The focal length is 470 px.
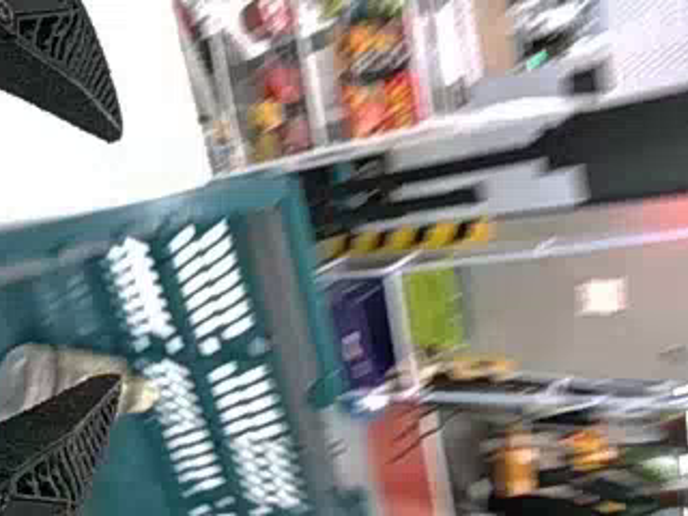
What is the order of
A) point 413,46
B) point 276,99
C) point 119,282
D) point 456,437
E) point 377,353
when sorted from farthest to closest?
point 456,437, point 377,353, point 276,99, point 413,46, point 119,282

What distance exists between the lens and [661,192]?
117.4 cm

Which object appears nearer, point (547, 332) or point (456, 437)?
point (547, 332)

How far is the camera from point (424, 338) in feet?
6.327

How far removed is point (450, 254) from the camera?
6.937 ft

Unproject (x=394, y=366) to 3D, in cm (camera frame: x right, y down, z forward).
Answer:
(21.4, 46.8, 202.9)

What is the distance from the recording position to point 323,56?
131.4 centimetres

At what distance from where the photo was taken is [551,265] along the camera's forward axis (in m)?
1.954

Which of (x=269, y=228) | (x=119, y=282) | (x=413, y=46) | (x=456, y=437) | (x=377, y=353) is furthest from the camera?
(x=456, y=437)

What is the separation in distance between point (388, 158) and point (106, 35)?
1.768m

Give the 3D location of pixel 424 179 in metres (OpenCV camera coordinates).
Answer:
(0.219, -0.216, 1.303)

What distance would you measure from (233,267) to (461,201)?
1298 millimetres

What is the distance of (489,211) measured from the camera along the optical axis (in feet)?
6.597

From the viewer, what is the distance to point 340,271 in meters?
2.293

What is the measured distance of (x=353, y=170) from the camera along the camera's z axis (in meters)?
2.261

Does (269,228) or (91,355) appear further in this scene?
(91,355)

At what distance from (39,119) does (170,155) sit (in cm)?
15.5

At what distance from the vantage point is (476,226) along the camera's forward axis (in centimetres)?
204.6

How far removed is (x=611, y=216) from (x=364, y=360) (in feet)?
3.549

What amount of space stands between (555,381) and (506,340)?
258mm

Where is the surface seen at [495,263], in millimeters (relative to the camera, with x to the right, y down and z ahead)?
(649, 23, 2064)

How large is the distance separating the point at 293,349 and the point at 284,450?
10.2 centimetres

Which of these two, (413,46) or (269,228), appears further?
(413,46)
